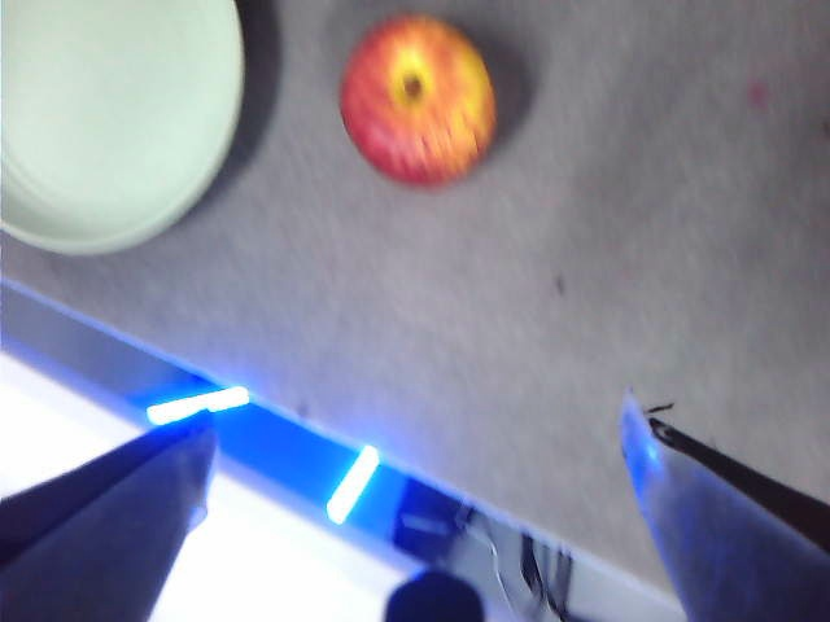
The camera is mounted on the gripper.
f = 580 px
Operator: Which one's closer to my fingers, the plate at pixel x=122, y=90 or the apple?
Robot: the apple
